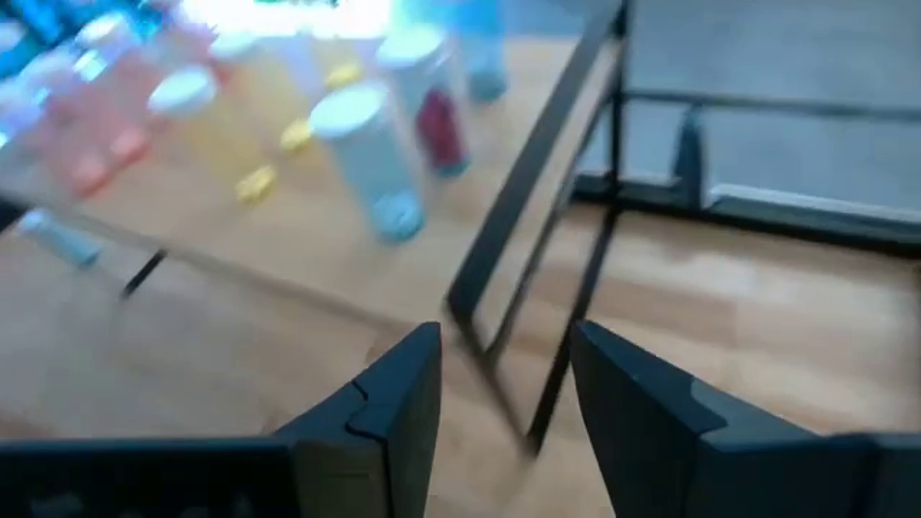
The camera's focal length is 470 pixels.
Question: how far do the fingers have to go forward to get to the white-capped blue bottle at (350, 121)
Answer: Around 0.066 m forward.

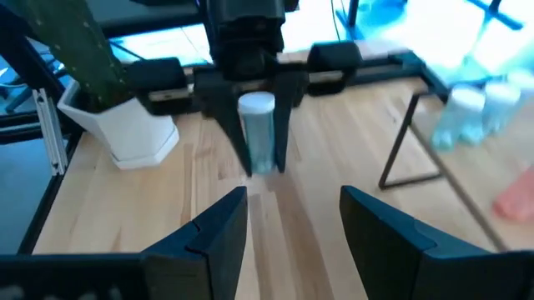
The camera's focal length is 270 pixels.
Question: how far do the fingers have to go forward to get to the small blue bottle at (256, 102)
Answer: Around 0.096 m forward.

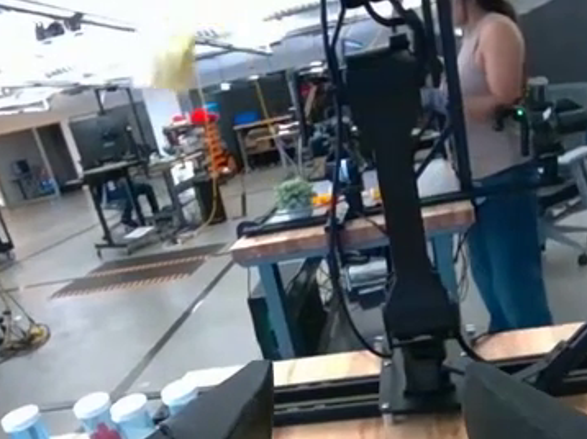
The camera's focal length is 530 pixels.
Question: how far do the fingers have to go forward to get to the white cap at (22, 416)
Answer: Around 0.254 m forward.

